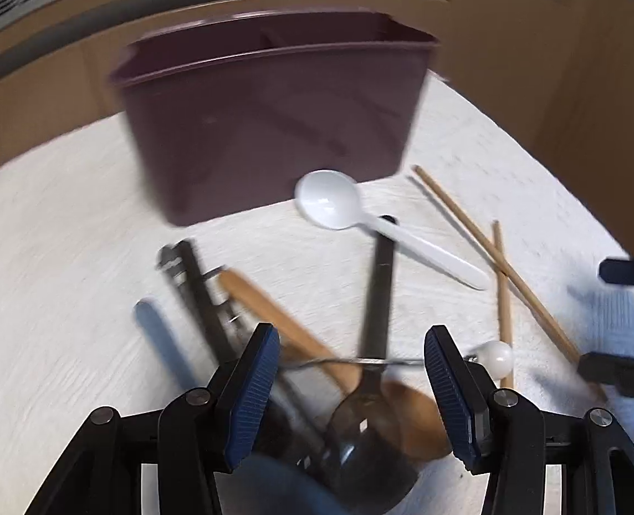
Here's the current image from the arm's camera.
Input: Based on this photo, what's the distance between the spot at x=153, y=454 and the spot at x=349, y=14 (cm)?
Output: 26.1 centimetres.
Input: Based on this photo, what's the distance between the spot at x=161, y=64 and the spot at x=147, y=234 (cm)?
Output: 11.0 centimetres.
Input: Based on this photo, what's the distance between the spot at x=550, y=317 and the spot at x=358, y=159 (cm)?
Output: 15.9 centimetres.
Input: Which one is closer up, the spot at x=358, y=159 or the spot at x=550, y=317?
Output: The spot at x=550, y=317.
